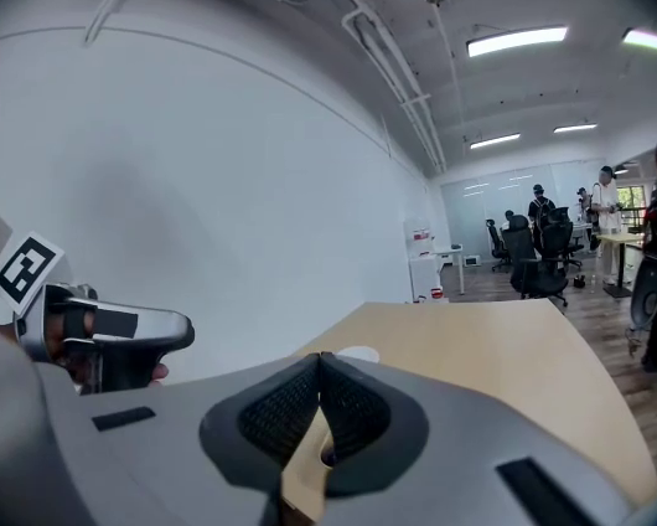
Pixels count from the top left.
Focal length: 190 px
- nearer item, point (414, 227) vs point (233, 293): Point (233, 293)
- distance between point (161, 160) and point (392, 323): 1.03m
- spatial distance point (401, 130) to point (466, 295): 2.98m
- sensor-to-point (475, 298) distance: 2.36m
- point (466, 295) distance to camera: 2.53m
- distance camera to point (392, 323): 0.81m
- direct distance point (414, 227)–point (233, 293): 1.91m
